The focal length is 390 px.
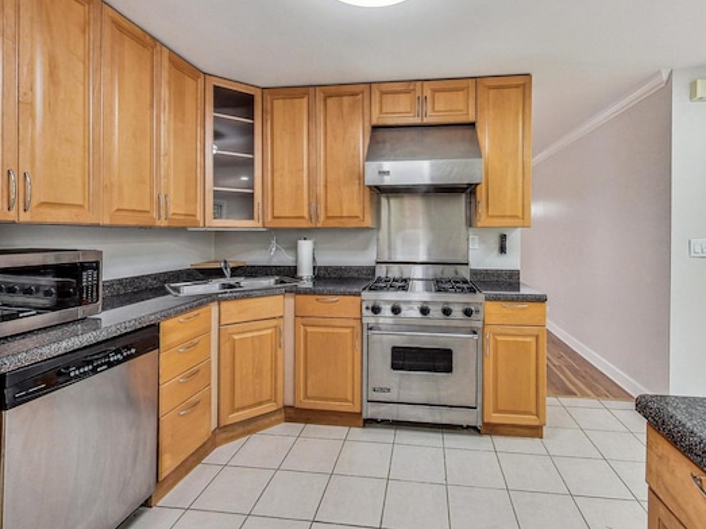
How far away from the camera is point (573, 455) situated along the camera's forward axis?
7.09ft

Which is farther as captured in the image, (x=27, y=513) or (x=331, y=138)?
(x=331, y=138)

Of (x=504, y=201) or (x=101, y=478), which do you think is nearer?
(x=101, y=478)

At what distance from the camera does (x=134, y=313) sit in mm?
1831

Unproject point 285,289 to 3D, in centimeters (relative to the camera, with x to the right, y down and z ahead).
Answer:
(-44, 17, 265)

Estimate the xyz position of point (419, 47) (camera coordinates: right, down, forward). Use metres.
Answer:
(0.39, -1.26, 2.30)

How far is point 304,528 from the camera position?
1694 mm

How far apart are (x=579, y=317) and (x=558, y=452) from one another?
7.69 ft

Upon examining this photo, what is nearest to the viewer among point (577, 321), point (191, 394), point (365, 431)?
point (191, 394)

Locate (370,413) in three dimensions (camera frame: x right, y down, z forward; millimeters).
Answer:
(124, 982, 2568)

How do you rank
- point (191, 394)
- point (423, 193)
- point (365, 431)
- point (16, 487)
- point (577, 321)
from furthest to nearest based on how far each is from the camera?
point (577, 321) → point (423, 193) → point (365, 431) → point (191, 394) → point (16, 487)

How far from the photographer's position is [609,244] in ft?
11.1

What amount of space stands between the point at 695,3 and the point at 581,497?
7.99 ft

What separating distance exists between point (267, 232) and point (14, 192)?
1.84m

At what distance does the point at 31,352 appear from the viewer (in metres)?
1.28

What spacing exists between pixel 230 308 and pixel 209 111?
1357mm

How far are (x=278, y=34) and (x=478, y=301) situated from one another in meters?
1.91

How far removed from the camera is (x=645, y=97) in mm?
2789

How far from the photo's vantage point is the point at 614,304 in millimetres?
3280

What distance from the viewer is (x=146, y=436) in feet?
5.88

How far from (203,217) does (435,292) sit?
5.32 ft

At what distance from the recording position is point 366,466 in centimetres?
215

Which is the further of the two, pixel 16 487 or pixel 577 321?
pixel 577 321
